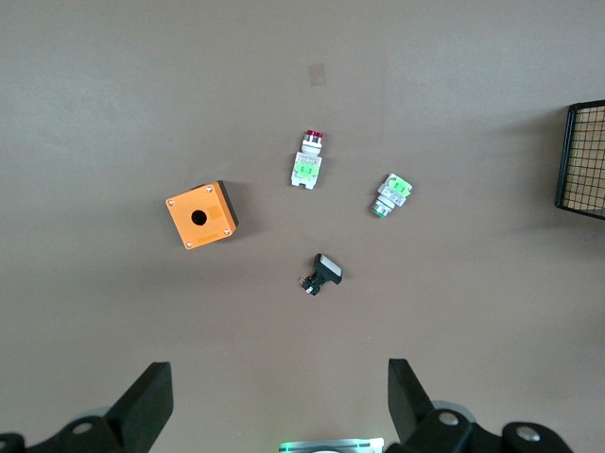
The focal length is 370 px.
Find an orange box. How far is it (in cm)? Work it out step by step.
Location: (202, 212)
Edge pixels: (192, 188), (213, 241)
Size in the image = sqrt((213 - 192)^2 + (241 - 188)^2) = 57 px
Actual size: about 7.9 cm
Depth = focal length * actual size / size in the image = 370 * 7.9 / 57 = 51.3 cm
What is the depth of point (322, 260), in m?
0.571
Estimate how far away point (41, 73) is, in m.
0.519
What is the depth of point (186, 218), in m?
0.510
